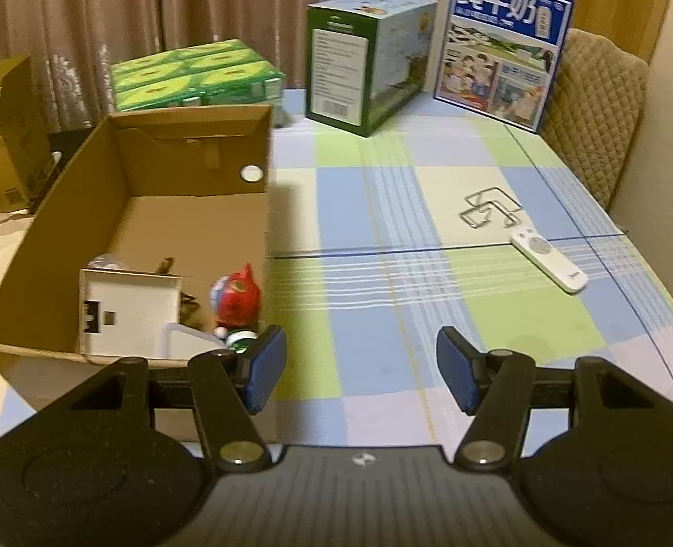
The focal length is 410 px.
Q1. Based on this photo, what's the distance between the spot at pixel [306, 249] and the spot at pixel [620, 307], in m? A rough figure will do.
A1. 0.39

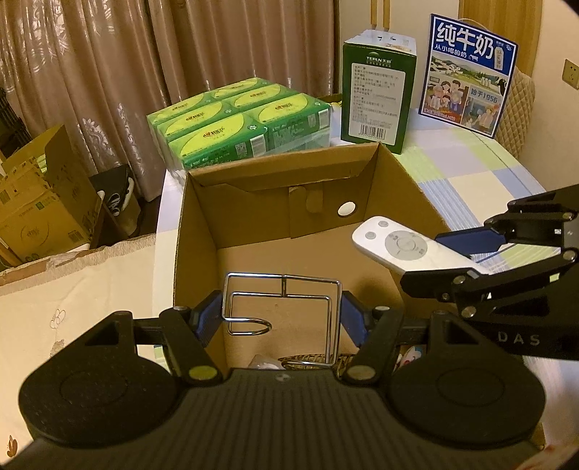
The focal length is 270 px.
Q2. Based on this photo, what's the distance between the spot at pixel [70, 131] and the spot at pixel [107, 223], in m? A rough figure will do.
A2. 0.65

